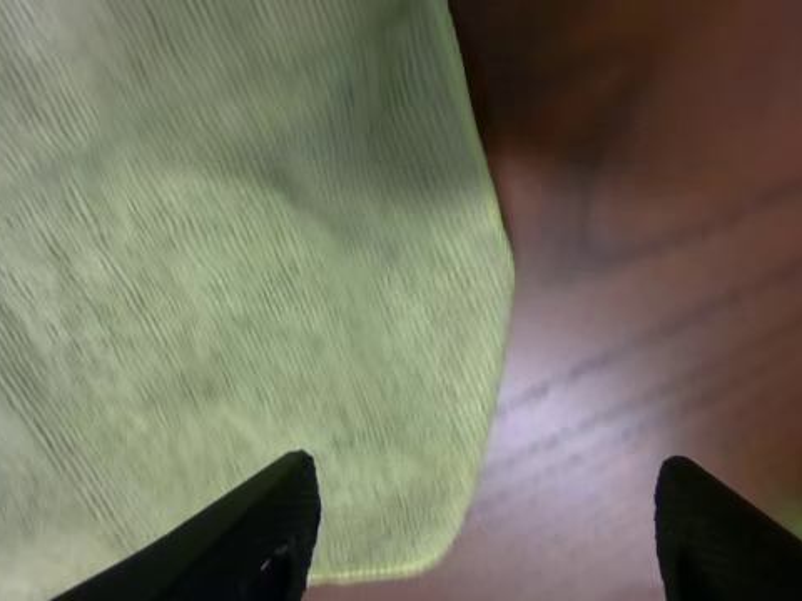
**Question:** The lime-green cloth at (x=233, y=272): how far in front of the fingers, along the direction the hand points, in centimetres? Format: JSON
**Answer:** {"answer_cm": 7.1}

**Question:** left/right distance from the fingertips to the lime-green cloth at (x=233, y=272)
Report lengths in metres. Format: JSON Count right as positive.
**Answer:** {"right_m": -0.072}

